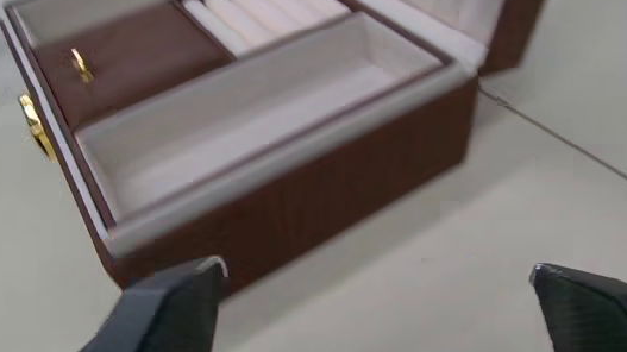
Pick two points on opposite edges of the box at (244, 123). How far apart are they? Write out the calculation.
Real size ~ 20.4 cm
Edge pixels: (29, 123), (471, 123)
Size in the image = 471 - 29 = 442 px
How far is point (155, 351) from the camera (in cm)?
6.4
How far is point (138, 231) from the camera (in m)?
0.15
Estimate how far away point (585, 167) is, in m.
0.23
